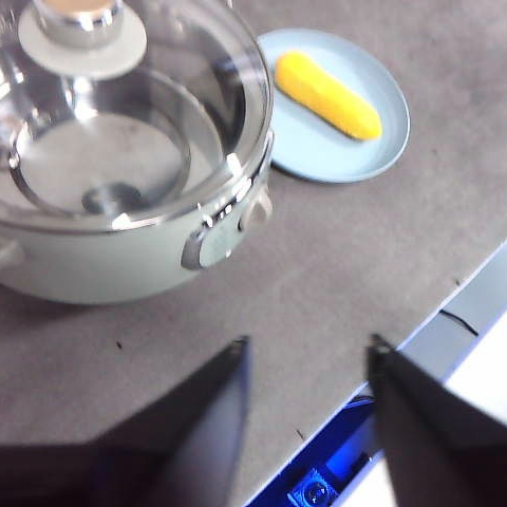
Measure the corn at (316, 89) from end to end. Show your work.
Physical size ≈ 13.0 cm
Edge pixels: (278, 60), (377, 136)
Size in the image = √((377 - 278)² + (136 - 60)²) = 125 px
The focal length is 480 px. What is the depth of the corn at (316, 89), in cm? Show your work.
Depth = focal length · physical size / size in the image = 480 · 13.0 / 125 = 49.9 cm
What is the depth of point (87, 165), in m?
0.380
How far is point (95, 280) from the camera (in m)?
0.321
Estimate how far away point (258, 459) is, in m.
0.369
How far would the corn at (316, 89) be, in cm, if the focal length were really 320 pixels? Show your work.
Depth = focal length · physical size / size in the image = 320 · 13.0 / 125 = 33.3 cm
